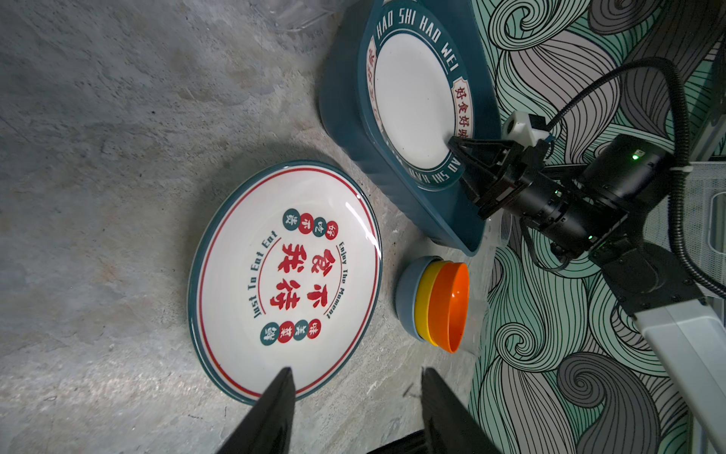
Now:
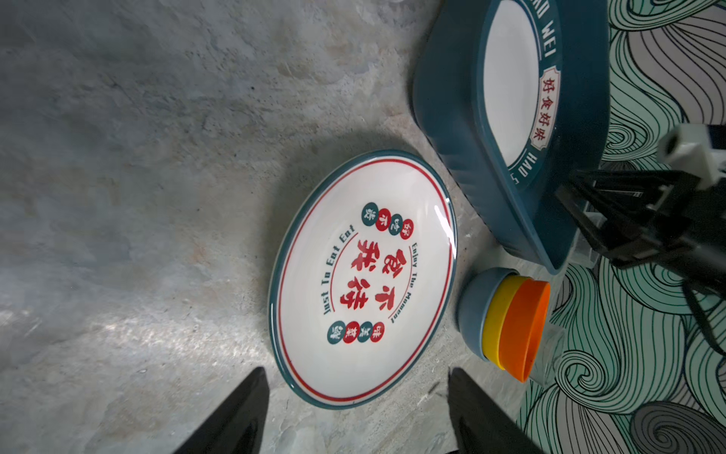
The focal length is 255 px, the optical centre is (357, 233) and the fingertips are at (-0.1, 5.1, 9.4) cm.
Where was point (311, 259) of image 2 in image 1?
[233, 267]
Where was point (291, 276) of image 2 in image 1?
[212, 285]
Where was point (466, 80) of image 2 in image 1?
[353, 99]
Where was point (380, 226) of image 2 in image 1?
[304, 229]
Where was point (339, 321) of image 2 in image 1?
[271, 322]
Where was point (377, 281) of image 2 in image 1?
[308, 280]
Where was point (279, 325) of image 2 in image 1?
[203, 334]
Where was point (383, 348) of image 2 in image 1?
[321, 343]
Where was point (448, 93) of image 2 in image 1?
[344, 110]
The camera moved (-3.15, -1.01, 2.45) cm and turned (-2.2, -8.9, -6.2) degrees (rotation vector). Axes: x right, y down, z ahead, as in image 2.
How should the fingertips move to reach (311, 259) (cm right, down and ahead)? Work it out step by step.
In image 1: (233, 267)
Lens distortion: small
With the camera's turn undone = (233, 267) rotated by (2.2, 8.9, 6.2) degrees = (277, 245)
Disparity in x = 277 - 311 = -34 px
Pixels from centre = 277 - 357 = -80 px
Depth = (focal length * move right - pixels from centre * move ahead) / disparity = (255 * (-3.15) - (-80) * 2.45) / (-34) = (-803.25 - (-196)) / (-34) = -607.25 / (-34) = 17.9 cm
Right of the camera = (x - centre x) * depth / focal length = (311 - 357) * 17.9 / 255 = -3.2 cm
Down from the camera = (y - centre y) * depth / focal length = (259 - 233) * 17.9 / 255 = 1.8 cm
From the fingertips = (right, down, depth) - fingertips = (-3.2, 1.8, 17.9) - (-0.1, 5.1, 9.4) = (-3.1, -3.3, 8.5) cm
Between the fingers? no
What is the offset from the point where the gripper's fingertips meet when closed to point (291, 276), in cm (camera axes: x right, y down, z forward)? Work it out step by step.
In image 1: (212, 285)
Lens distortion: small
With the camera's turn undone = (212, 285) rotated by (2.2, 8.9, 6.2) degrees = (257, 259)
Disparity in x = 257 - 291 = -34 px
Pixels from centre = 257 - 357 = -100 px
Depth = (focal length * move right - pixels from centre * move ahead) / disparity = (255 * (-3.15) - (-100) * 2.45) / (-34) = (-803.25 - (-245)) / (-34) = -558.25 / (-34) = 16.4 cm
Right of the camera: about -4.2 cm
Down from the camera: about 2.6 cm
From the fingertips = (right, down, depth) - fingertips = (-4.2, 2.6, 16.4) - (-0.1, 5.1, 9.4) = (-4.1, -2.5, 7.0) cm
Between the fingers? no
